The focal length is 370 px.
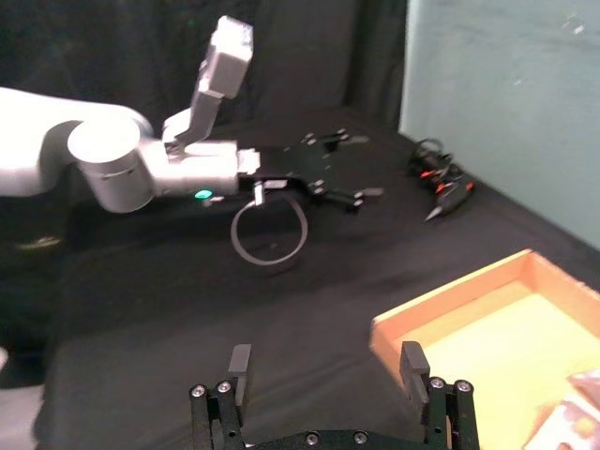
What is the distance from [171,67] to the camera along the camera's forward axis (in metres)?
0.77

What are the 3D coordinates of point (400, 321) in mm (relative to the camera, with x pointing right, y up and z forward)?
(93, -87, 338)

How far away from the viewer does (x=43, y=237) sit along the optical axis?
87.7 cm

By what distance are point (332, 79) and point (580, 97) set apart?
0.51 meters

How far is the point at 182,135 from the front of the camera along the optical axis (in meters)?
0.34

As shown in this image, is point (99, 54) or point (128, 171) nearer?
point (128, 171)

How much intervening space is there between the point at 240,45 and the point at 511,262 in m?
0.34

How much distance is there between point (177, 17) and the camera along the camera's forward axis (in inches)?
28.53

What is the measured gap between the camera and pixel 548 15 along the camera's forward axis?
0.69 metres

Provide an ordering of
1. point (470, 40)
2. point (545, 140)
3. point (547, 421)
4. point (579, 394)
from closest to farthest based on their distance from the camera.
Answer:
point (547, 421)
point (579, 394)
point (545, 140)
point (470, 40)

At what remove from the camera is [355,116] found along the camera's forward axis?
31.42 inches

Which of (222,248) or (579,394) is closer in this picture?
(579,394)

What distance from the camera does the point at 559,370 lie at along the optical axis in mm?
324

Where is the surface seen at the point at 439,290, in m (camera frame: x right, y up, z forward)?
(0.133, -0.061, 0.349)

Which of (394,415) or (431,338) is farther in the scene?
(431,338)

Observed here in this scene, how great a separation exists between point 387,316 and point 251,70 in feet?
2.26

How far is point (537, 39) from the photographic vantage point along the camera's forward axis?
28.18 inches

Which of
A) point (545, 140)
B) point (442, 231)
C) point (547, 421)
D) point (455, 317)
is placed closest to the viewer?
point (547, 421)

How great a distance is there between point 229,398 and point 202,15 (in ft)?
2.62

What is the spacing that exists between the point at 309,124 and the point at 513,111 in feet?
1.48

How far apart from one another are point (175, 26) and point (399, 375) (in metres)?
0.75

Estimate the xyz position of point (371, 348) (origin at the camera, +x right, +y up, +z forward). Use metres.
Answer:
(0.068, -0.115, 0.346)

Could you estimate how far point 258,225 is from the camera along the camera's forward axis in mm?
493
